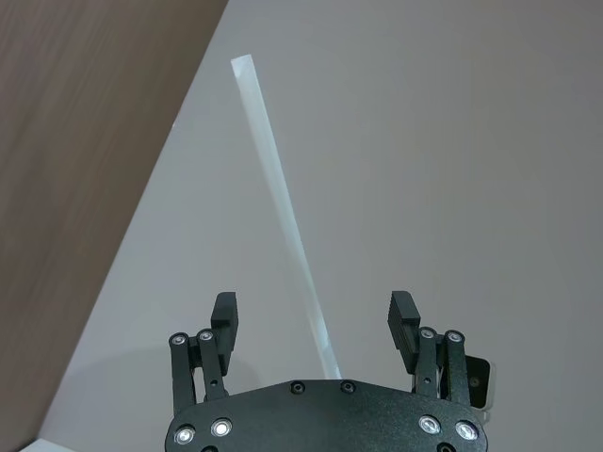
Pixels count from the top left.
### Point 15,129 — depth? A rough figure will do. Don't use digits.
Fourteen inches

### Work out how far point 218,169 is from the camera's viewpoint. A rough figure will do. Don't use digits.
Twenty-eight inches

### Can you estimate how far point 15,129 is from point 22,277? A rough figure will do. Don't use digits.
Eight inches

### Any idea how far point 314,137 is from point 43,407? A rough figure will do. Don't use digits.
Twenty-six inches

